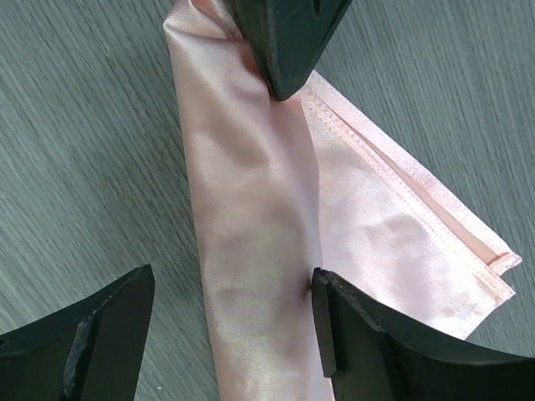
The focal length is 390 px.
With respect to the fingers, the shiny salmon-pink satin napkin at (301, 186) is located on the right.
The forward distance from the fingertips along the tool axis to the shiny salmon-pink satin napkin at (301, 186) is 1.5 in.
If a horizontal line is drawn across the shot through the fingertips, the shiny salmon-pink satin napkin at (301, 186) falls above it.
